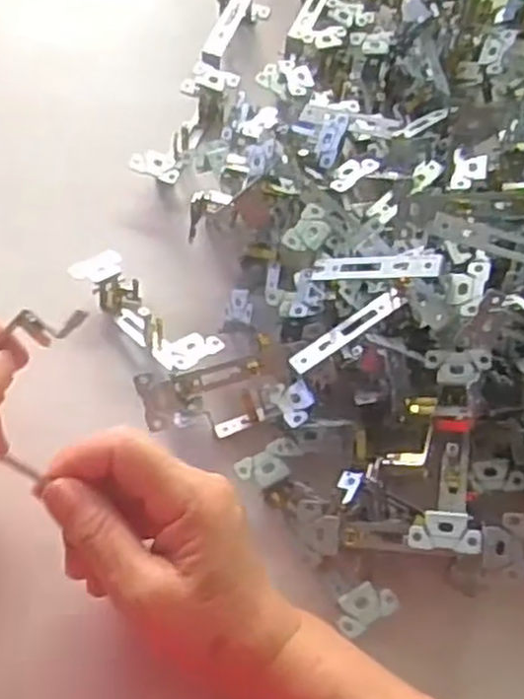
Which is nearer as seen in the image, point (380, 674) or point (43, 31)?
point (380, 674)

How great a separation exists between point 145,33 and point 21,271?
26.5cm

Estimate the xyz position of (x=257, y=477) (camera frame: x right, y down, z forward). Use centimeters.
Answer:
(-0.3, 6.8, 41.4)

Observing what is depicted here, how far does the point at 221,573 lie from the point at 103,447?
7.5 cm

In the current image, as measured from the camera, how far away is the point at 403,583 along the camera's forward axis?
0.416 metres

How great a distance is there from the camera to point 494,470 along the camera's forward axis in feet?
1.395

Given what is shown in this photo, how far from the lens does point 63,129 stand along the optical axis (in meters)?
0.565

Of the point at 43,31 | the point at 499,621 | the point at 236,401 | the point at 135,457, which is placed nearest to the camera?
the point at 135,457

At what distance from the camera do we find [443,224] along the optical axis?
0.434 metres

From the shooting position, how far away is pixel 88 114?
57.6 centimetres

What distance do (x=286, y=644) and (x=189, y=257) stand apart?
25.7cm

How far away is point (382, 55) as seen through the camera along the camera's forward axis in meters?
0.574

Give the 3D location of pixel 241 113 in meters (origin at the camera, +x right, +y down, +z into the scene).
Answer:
(-0.015, -0.161, 0.545)

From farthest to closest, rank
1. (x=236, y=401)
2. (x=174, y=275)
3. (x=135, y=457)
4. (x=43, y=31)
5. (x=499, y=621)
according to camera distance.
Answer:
1. (x=43, y=31)
2. (x=174, y=275)
3. (x=236, y=401)
4. (x=499, y=621)
5. (x=135, y=457)

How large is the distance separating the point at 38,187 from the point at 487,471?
1.123 ft

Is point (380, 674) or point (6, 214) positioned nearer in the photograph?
point (380, 674)

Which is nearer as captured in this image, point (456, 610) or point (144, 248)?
point (456, 610)

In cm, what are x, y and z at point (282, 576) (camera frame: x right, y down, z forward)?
(1.1, 12.1, 41.0)

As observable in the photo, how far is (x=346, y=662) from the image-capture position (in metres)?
0.348

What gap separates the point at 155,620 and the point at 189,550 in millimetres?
32

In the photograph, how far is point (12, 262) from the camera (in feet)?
1.625

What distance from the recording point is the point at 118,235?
1.663 feet

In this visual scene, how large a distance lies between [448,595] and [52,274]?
0.301 metres
